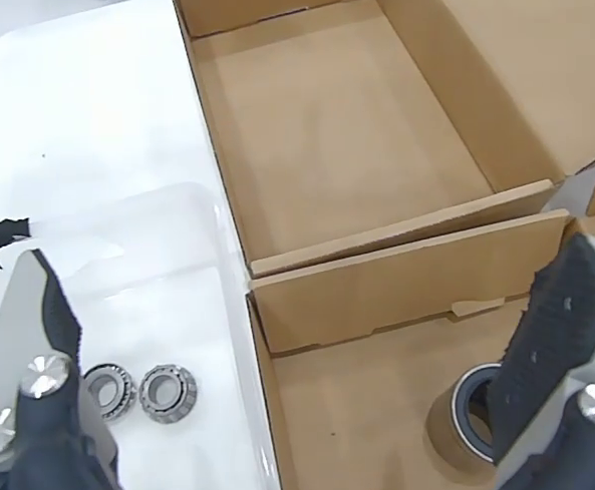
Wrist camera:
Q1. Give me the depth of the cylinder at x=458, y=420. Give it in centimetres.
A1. 24.0cm

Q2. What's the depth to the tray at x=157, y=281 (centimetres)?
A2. 36.9cm

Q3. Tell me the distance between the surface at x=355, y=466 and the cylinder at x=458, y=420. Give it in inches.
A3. 3.5in

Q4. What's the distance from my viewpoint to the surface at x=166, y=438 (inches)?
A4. 12.6in

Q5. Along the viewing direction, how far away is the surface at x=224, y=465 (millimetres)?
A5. 309mm

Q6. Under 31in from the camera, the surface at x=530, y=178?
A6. Yep

